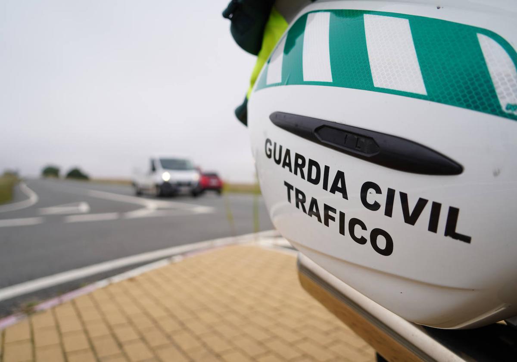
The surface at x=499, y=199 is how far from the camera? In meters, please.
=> About 0.624 m.
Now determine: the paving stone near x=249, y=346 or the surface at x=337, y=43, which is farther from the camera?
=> The paving stone near x=249, y=346.
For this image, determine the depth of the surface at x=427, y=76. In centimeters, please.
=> About 68.1 cm.
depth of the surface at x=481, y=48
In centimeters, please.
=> About 65.5 cm.
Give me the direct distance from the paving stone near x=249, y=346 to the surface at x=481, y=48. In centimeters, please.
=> About 123.1 cm.
